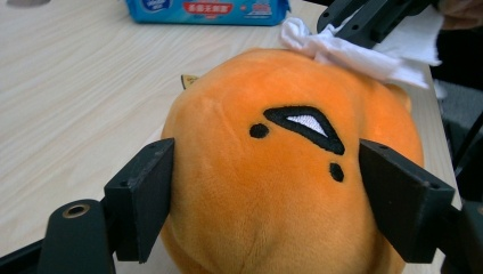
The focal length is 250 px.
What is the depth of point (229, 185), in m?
0.066
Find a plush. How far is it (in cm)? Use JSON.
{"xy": [230, 223], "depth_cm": 6.3}
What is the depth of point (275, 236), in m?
0.060
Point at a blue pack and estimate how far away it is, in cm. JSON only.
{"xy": [254, 13], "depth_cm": 31.5}
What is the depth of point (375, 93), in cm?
11.1
